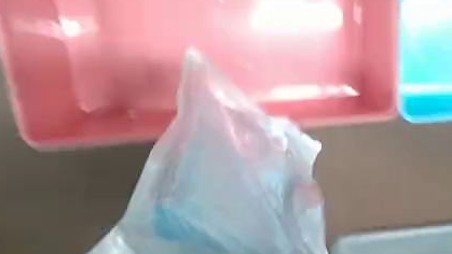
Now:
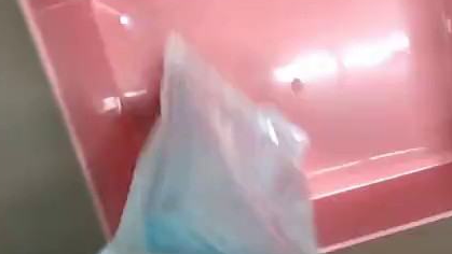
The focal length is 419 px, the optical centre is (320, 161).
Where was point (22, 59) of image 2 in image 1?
out of view
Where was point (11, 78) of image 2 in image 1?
out of view
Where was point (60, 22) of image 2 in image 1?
out of view
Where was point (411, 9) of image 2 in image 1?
out of view
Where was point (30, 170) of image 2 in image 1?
out of view
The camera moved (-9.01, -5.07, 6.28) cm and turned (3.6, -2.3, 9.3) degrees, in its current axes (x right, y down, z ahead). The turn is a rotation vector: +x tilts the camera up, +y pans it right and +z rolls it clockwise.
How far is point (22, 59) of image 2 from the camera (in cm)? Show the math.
Same point in image 1: out of view, so can't triangulate
Depth by eye ≈ 34.0 cm
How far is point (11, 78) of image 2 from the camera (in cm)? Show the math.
Same point in image 1: out of view, so can't triangulate
Depth by eye ≈ 34.1 cm
